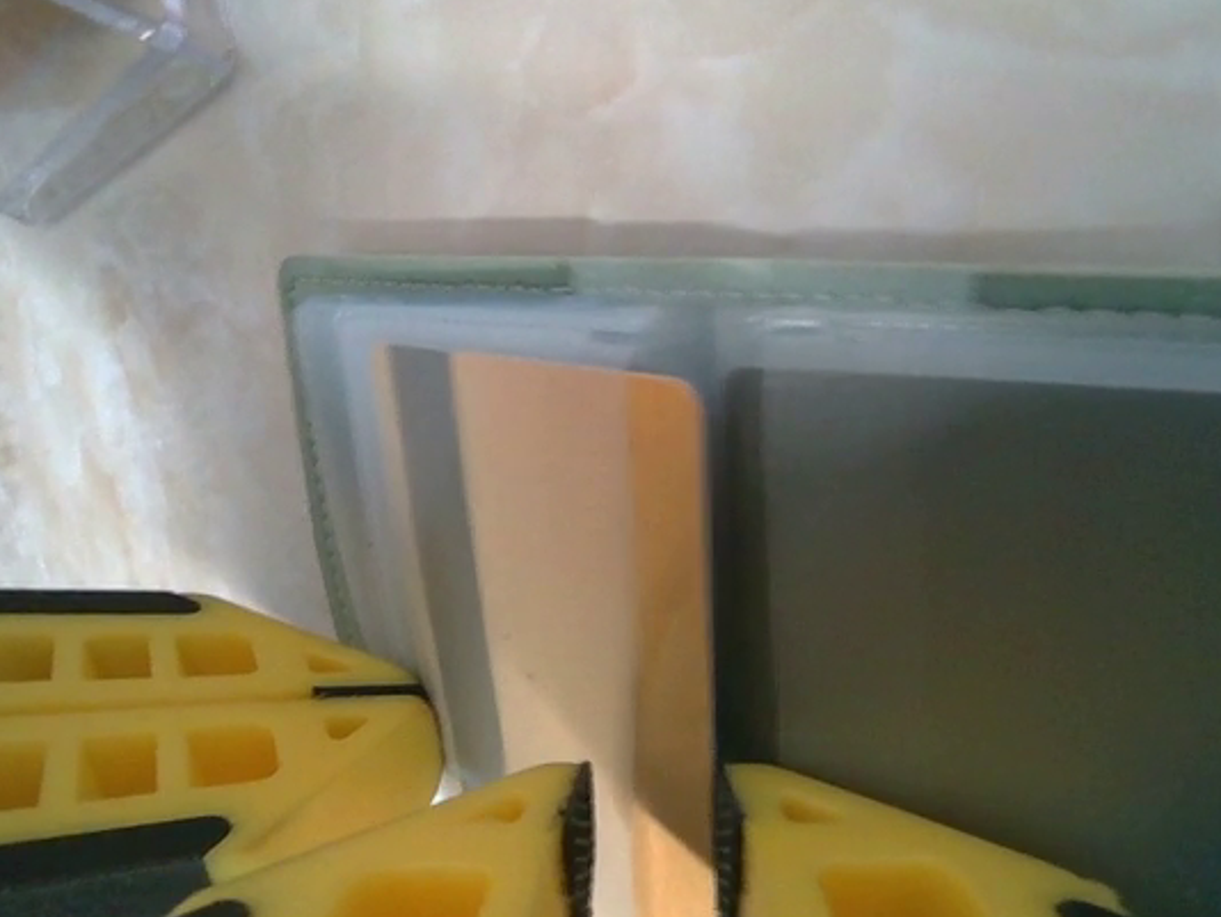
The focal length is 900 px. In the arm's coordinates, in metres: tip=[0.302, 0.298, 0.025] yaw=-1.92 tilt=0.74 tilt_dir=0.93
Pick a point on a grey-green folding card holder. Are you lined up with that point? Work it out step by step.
Grey-green folding card holder: pixel (1084, 293)
Spot straight below the gripper: (663, 801)
Error right in the picture: about 0.033 m
Error up in the picture: about 0.053 m
Picture right, in the arm's axes = (cos(yaw), sin(yaw)) = (cos(-1.92), sin(-1.92)) = (-0.342, -0.940)
Picture up, in the arm's axes = (-sin(yaw), cos(yaw)) = (0.940, -0.342)
Move = error right * picture right + error up * picture up = 0.033 * (-0.342, -0.940) + 0.053 * (0.940, -0.342) = (0.039, -0.049) m
New position = tip + move = (0.302, 0.298) + (0.039, -0.049) = (0.341, 0.249) m
Distance to move = sqrt(0.039^2 + (-0.049)^2) = 0.063 m
Lined up (within 0.02 m)? 0.063 >= 0.02, so no
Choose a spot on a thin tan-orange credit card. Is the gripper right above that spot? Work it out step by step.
Thin tan-orange credit card: pixel (570, 572)
Spot straight below the gripper: (663, 801)
Error right in the picture: about -0.013 m
Error up in the picture: about 0.022 m
Picture right, in the arm's axes = (cos(yaw), sin(yaw)) = (cos(-1.92), sin(-1.92)) = (-0.342, -0.940)
Picture up, in the arm's axes = (-sin(yaw), cos(yaw)) = (0.940, -0.342)
Move = error right * picture right + error up * picture up = -0.013 * (-0.342, -0.940) + 0.022 * (0.940, -0.342) = (0.025, 0.005) m
New position = tip + move = (0.302, 0.298) + (0.025, 0.005) = (0.327, 0.303) m
Distance to move = sqrt(0.025^2 + 0.005^2) = 0.025 m
Lined up (within 0.02 m)? 0.025 >= 0.02, so no
